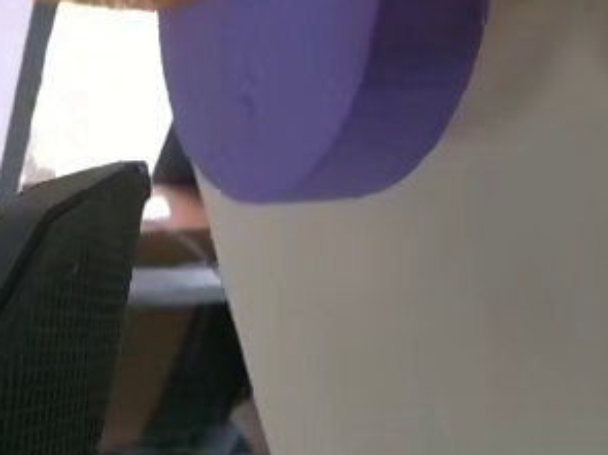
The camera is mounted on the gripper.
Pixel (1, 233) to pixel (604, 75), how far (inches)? 5.1
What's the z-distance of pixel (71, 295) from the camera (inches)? 3.1
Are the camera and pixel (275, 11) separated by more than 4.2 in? yes
